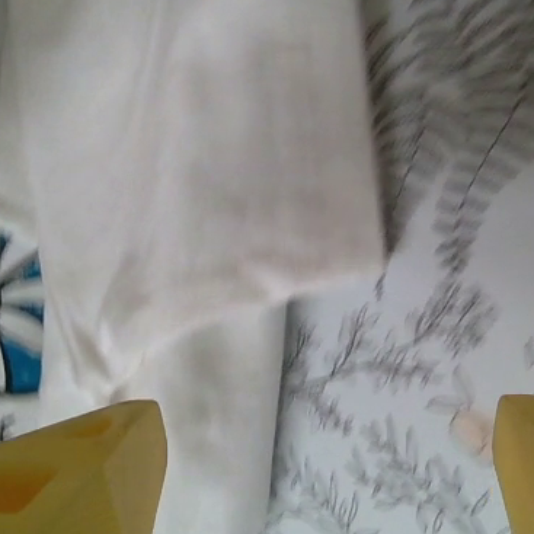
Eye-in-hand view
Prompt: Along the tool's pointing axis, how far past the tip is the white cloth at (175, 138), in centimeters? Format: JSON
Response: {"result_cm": 8.3}

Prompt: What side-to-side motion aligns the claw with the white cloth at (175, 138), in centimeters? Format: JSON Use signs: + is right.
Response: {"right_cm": -4.2}

